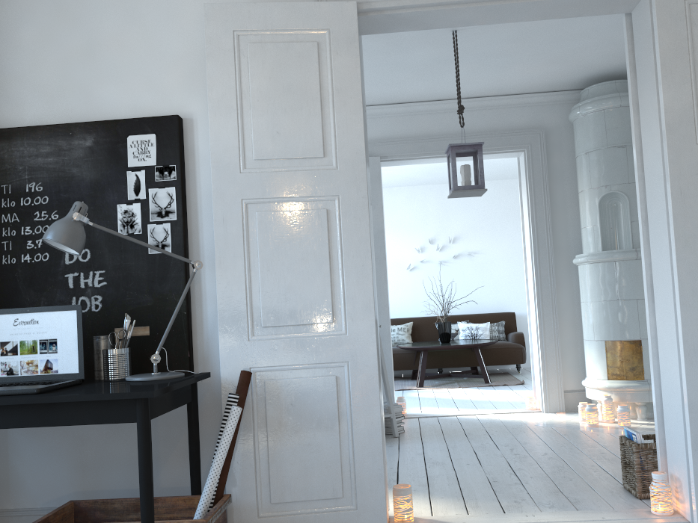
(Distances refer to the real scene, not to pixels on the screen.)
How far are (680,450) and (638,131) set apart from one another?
4.83 ft

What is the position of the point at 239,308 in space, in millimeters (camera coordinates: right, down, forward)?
(-462, 198, 2807)

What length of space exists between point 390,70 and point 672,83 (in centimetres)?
265

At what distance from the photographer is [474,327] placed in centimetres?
923

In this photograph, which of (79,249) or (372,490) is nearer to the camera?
(79,249)

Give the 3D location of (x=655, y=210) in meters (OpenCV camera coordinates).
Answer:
(1.38, -0.23, 2.97)

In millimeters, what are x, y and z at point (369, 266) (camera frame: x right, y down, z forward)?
(91, 21, 2863)

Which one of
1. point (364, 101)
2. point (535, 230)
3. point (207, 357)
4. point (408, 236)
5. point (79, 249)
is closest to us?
point (79, 249)

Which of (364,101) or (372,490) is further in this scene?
(364,101)

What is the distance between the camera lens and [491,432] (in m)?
4.99

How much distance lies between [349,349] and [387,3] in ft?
5.07

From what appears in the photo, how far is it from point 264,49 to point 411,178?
262 inches

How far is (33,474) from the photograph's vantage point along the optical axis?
118 inches

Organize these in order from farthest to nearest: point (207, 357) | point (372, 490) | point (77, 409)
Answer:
1. point (207, 357)
2. point (372, 490)
3. point (77, 409)

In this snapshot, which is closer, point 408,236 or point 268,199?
point 268,199

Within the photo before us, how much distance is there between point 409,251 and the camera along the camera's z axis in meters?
9.93

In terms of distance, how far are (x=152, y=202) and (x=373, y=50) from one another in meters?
2.37

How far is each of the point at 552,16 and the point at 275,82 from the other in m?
1.35

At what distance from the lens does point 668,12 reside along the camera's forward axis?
283cm

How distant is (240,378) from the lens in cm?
272

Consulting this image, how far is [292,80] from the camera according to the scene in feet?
9.53

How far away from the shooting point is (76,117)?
122 inches

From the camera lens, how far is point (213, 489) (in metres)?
2.50
